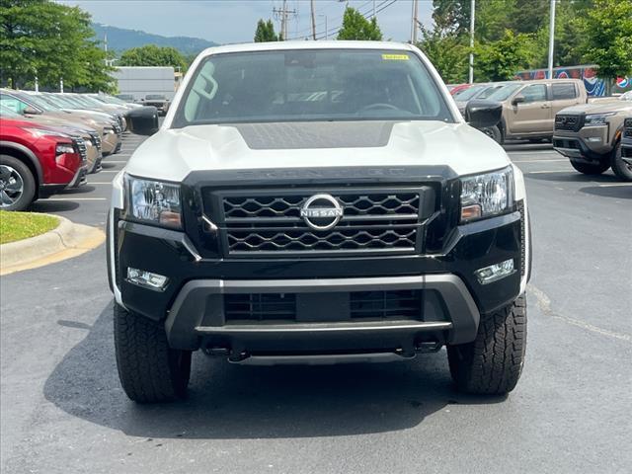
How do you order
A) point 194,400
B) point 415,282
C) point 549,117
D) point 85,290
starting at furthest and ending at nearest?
point 549,117 > point 85,290 > point 194,400 > point 415,282

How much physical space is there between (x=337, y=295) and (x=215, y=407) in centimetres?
115

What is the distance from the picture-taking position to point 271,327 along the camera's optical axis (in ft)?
12.0

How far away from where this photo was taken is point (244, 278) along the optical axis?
3.65 metres

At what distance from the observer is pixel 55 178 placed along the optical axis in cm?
1122

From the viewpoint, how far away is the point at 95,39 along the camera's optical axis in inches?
1510

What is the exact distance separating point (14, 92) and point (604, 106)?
1130 cm

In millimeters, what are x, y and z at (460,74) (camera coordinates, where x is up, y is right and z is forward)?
(9915, 8830, 52500)

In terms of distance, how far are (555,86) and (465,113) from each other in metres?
17.4

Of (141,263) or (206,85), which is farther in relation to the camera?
(206,85)

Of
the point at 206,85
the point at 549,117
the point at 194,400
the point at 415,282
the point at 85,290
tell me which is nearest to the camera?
the point at 415,282

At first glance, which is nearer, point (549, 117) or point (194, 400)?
point (194, 400)

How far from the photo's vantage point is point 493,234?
3754 millimetres

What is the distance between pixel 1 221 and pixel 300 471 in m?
6.50

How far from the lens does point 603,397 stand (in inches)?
174

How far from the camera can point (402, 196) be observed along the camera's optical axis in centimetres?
369

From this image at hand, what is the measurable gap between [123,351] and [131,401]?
52 cm

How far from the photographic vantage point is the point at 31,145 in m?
11.1

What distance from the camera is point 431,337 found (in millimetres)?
3814

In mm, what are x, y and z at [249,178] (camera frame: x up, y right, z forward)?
(249, -283, 3648)

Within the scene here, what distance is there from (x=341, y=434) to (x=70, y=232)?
6099 mm

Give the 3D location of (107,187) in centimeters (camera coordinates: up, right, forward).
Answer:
(87, -364, 1500)

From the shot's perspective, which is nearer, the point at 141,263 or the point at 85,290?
the point at 141,263
